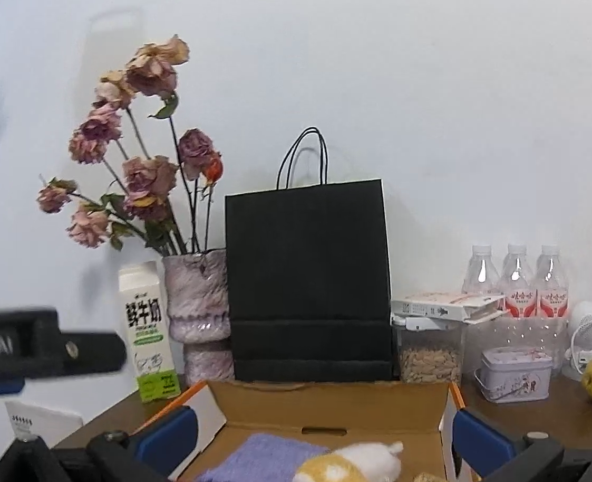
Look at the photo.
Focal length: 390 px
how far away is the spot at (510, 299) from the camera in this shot 559 millimetres.
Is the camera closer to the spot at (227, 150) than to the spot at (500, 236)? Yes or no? No.
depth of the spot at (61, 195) 631 millimetres.
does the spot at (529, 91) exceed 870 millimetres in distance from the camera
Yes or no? No.
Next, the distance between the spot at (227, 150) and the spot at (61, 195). 326 millimetres.
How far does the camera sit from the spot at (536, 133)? 580 millimetres.
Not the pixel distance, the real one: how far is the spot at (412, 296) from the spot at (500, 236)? 191 millimetres.
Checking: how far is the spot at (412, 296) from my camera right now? 596 millimetres.
